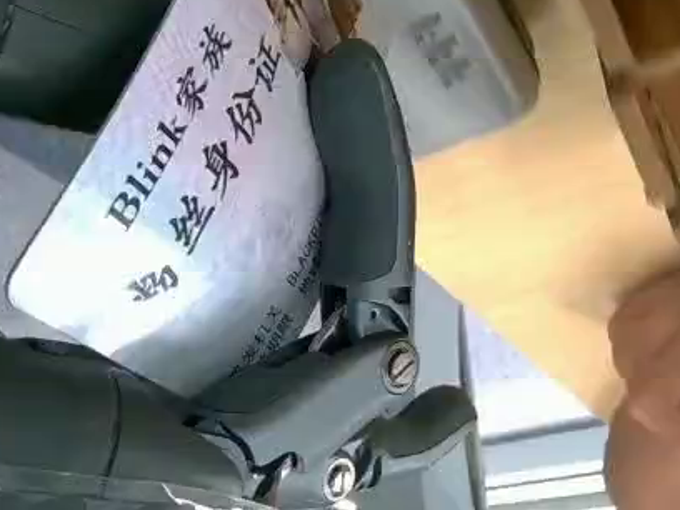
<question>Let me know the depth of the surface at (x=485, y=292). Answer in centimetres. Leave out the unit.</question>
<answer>35.2</answer>
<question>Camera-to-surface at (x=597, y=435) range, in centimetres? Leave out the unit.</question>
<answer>321.4</answer>
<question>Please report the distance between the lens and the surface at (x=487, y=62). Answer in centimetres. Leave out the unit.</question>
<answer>17.3</answer>
